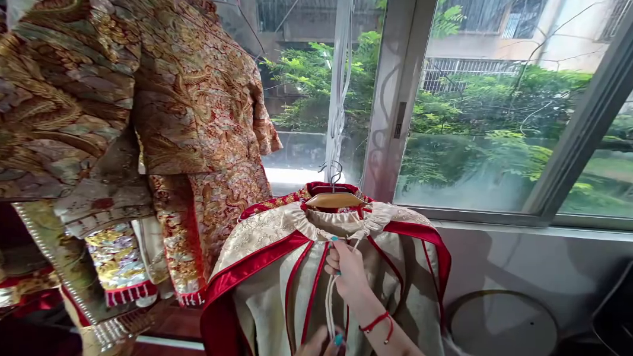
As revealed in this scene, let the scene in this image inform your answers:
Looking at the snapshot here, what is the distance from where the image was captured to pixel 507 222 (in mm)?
992

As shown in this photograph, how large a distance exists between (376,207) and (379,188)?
0.483 metres

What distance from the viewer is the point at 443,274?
458 millimetres

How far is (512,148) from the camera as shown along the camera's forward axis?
1769 millimetres

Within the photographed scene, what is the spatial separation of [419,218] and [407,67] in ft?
2.217

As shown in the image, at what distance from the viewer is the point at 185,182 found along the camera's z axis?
0.456 m

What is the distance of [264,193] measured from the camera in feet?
2.578

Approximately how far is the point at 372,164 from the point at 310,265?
56.6 cm

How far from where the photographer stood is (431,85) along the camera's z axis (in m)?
5.540

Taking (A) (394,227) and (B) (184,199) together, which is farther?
(B) (184,199)

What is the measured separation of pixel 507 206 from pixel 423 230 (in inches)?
36.70

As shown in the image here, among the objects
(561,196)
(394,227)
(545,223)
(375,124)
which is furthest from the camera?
(545,223)

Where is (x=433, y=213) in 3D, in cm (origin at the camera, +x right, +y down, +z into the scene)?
(81.2, 32.3, 127.5)

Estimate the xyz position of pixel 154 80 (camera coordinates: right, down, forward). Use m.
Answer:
(-0.276, -0.224, 0.336)

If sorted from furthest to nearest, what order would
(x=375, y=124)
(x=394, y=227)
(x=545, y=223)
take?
1. (x=545, y=223)
2. (x=375, y=124)
3. (x=394, y=227)

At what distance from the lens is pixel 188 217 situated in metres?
0.507

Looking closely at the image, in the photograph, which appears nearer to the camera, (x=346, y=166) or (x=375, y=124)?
(x=375, y=124)

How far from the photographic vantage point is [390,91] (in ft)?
2.136

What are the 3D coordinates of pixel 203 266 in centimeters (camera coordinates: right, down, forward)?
(-29.6, 30.8, 58.3)

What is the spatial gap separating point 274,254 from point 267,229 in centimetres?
6.6

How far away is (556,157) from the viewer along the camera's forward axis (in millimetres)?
726

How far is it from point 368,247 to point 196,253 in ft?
1.451

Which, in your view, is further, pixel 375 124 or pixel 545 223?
pixel 545 223
